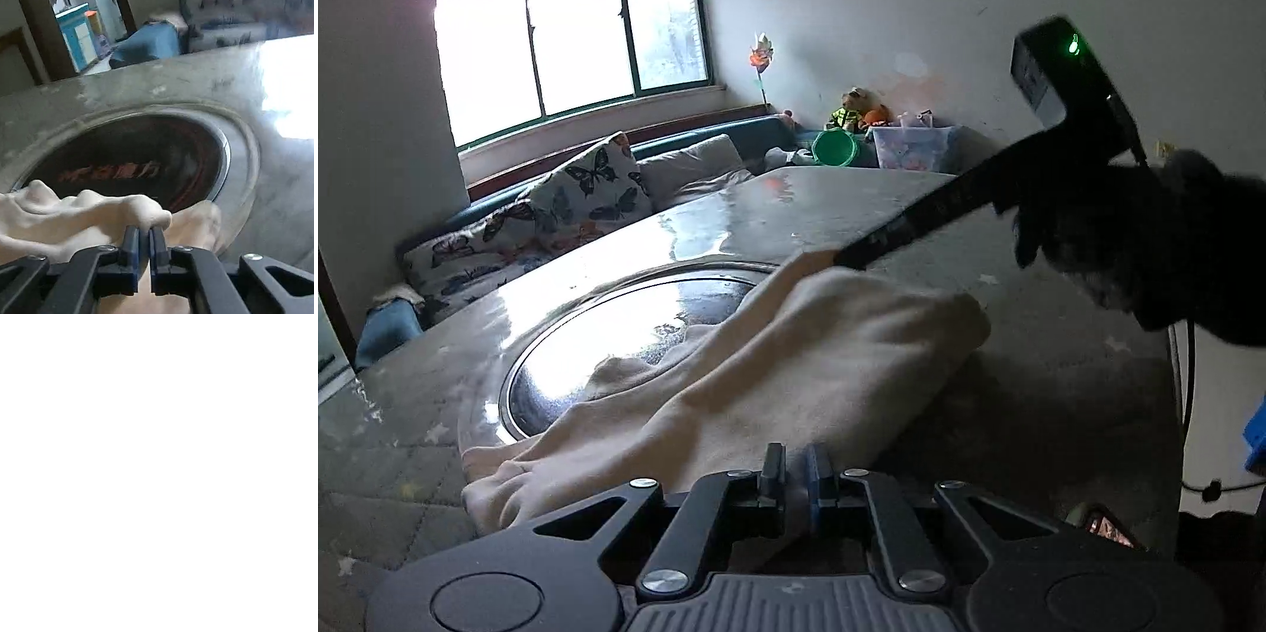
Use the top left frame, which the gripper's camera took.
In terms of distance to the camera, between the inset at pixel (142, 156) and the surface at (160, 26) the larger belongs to the surface at (160, 26).
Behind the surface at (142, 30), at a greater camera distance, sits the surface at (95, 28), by 2024 millimetres.
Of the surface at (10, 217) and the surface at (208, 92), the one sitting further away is the surface at (208, 92).
